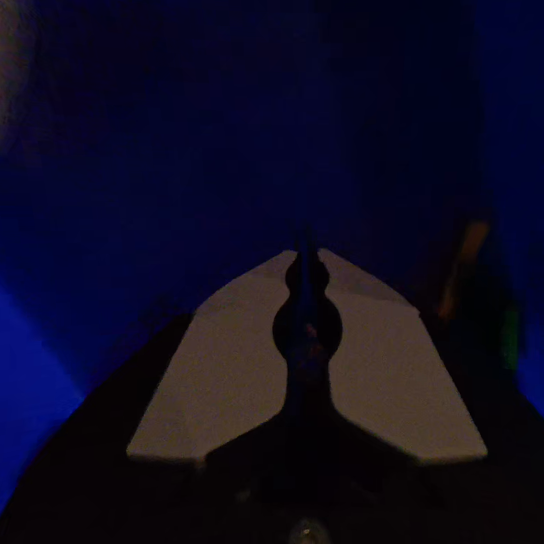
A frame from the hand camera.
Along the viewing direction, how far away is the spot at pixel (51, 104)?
About 4.7 inches.
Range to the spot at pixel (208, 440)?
About 2.6 inches.
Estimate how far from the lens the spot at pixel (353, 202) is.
About 5.4 inches.
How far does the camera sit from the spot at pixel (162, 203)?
About 5.2 inches.
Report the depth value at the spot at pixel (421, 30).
About 4.7 inches.
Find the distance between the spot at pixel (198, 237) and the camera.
About 5.4 inches.
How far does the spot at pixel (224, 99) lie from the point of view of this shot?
About 4.9 inches.
